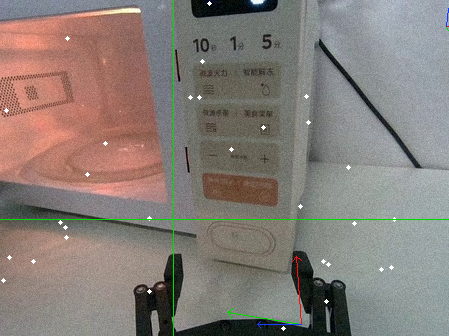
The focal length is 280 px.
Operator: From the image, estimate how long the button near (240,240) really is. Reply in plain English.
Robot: Approximately 2.2 inches.
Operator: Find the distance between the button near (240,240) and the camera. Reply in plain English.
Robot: 8.9 inches.
